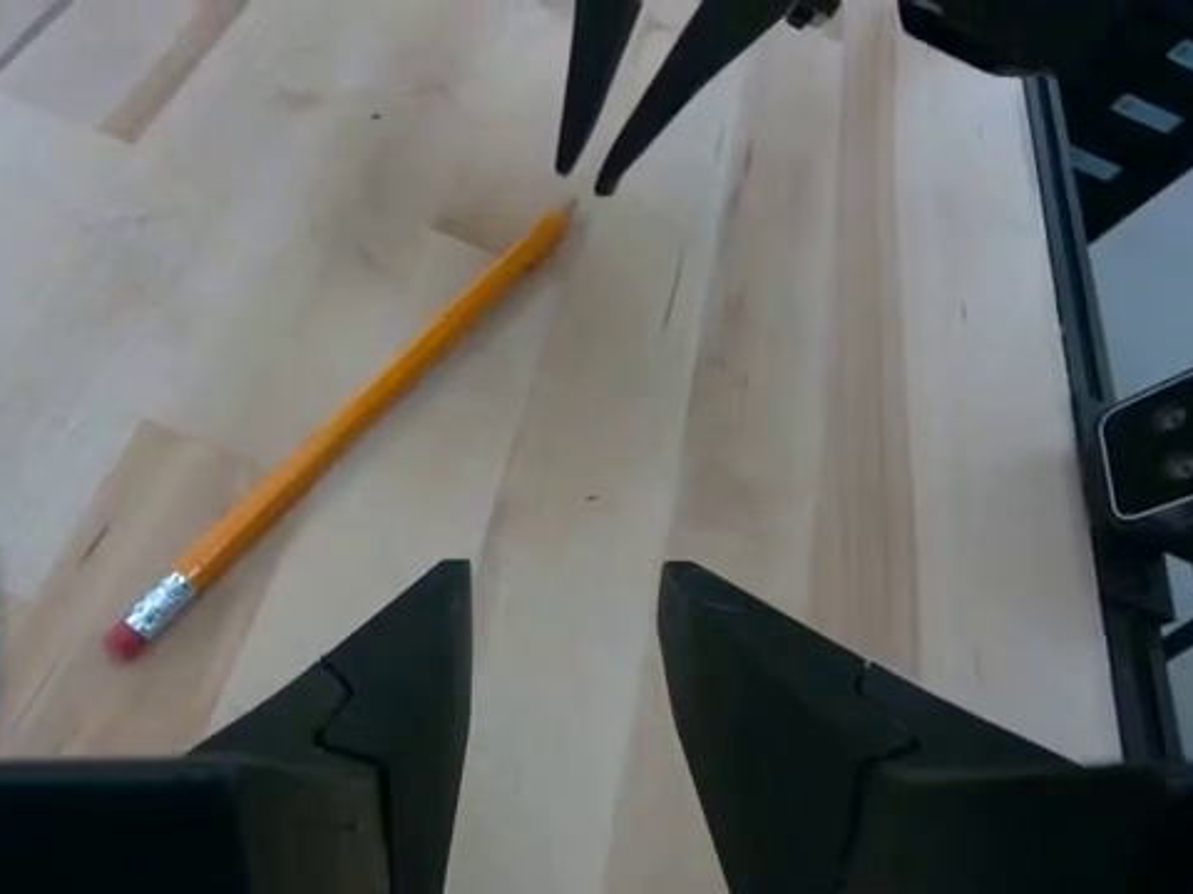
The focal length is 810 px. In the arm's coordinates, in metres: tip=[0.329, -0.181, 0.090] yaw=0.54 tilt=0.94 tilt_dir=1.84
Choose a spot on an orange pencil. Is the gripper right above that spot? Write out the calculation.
Orange pencil: pixel (237, 530)
Spot straight below the gripper: (415, 723)
Offset right in the picture ≈ -0.044 m
Offset up in the picture ≈ 0.039 m
Picture right, in the arm's axes = (cos(yaw), sin(yaw)) = (cos(0.54), sin(0.54)) = (0.858, 0.514)
Picture up, in the arm's axes = (-sin(yaw), cos(yaw)) = (-0.514, 0.858)
Move = offset right · picture right + offset up · picture up = -0.044 · (0.858, 0.514) + 0.039 · (-0.514, 0.858) = (-0.058, 0.011) m
Goal = tip + move = (0.329, -0.181) + (-0.058, 0.011) = (0.271, -0.170) m
Distance to move = √((-0.058)² + 0.011²) = 0.059 m
Lined up (within 0.02 m)? 0.059 ≥ 0.02, so no
